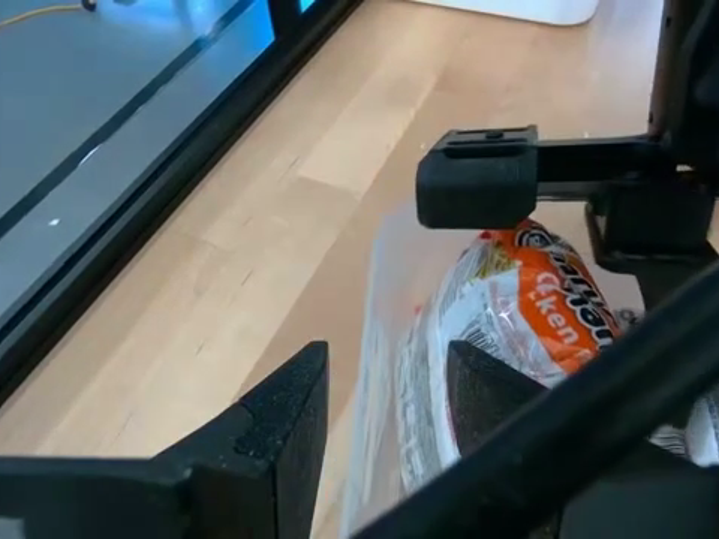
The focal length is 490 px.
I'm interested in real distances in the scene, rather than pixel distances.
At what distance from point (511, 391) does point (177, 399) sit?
0.18 m

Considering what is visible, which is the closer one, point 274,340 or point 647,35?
point 274,340

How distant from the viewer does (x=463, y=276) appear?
0.501 ft

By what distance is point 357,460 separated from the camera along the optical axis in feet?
0.65

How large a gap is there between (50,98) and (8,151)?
318mm

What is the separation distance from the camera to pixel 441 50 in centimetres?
37.1

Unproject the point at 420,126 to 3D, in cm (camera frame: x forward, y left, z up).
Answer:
(32.0, -3.9, 9.4)

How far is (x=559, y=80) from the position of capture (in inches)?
13.44

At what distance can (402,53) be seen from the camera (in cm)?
37.1

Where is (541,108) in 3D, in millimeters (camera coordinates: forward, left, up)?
(324, -120, 106)

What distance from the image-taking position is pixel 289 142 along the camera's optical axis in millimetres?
316

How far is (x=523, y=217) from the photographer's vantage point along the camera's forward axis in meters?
0.14

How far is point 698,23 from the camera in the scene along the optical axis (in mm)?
124

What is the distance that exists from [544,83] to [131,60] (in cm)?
213.1

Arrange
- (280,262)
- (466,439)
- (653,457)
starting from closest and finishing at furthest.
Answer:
1. (653,457)
2. (466,439)
3. (280,262)

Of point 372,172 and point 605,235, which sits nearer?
point 605,235

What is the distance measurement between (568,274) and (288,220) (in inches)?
6.84

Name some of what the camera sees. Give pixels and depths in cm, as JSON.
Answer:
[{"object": "orange packet", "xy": [539, 300], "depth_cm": 13.4}]
